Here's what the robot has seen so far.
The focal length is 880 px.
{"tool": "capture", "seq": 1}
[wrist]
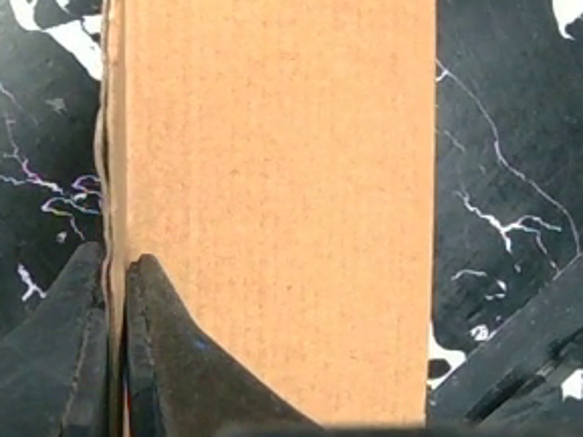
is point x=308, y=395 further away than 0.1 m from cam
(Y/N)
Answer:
Y.
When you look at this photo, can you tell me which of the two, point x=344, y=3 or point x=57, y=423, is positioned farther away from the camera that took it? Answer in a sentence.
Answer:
That's point x=344, y=3.
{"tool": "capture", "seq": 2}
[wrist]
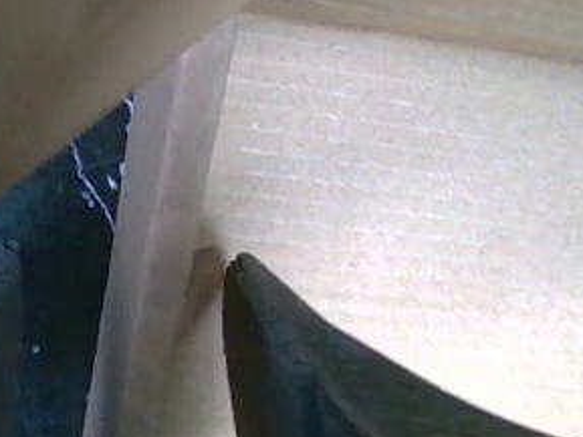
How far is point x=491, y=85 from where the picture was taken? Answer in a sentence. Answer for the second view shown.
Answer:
Point x=491, y=85 sits about 0.163 m away.
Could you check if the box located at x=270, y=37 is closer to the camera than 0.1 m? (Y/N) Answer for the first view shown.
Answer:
N.
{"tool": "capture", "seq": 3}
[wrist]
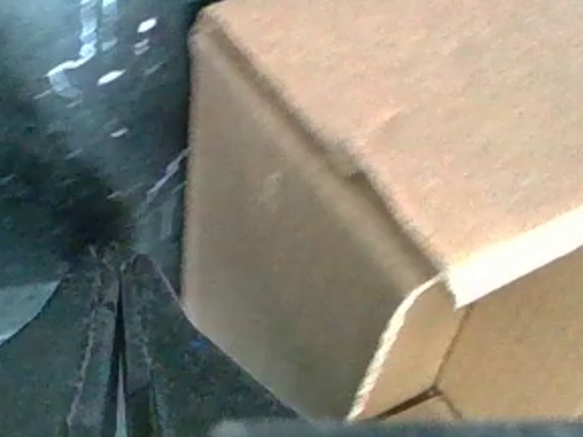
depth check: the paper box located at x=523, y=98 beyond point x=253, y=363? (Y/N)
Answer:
N.
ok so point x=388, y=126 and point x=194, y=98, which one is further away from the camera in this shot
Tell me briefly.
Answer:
Point x=194, y=98.
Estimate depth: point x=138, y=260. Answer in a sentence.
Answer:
It's 0.135 m away.
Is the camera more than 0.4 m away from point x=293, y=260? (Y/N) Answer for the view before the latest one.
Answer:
N.
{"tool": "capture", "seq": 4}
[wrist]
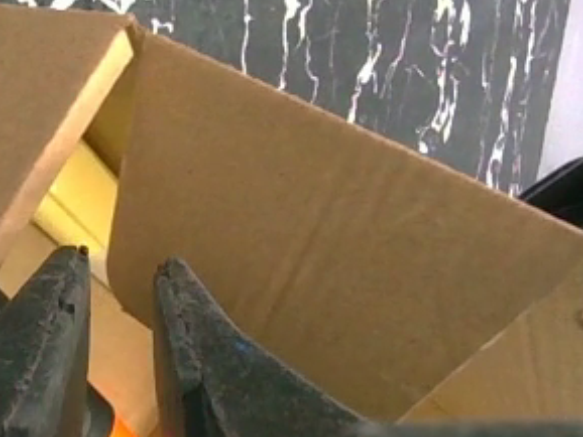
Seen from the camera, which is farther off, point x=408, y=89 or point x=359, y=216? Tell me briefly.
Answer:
Farther: point x=408, y=89
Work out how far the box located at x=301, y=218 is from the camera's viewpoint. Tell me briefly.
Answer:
Approximately 0.166 m.
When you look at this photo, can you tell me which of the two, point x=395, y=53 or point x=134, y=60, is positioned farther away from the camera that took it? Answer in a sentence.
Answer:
The farther one is point x=395, y=53.
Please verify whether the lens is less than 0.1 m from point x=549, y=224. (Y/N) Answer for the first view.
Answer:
N.
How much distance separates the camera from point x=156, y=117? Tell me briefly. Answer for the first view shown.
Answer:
0.161 m or so.
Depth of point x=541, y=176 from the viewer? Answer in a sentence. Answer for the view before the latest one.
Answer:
The depth is 0.099 m.
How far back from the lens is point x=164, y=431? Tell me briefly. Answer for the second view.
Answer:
Around 0.164 m.
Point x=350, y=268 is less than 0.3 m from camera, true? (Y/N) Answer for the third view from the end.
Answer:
Y.
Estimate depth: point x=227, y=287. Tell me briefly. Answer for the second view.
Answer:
Looks like 0.147 m.
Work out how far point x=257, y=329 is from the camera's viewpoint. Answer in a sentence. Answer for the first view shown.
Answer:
It's about 0.182 m away.
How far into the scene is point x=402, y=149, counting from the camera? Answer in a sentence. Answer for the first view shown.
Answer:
It's roughly 0.206 m from the lens.
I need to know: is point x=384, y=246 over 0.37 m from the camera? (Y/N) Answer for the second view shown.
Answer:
N.
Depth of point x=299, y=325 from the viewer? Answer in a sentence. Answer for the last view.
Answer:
I'd say 0.168 m.
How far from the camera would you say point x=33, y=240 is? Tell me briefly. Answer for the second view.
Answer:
0.149 m.
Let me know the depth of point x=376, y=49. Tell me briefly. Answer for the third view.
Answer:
0.112 m or so.
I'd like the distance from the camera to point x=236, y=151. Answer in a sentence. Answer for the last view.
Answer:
The camera is 0.169 m from point x=236, y=151.
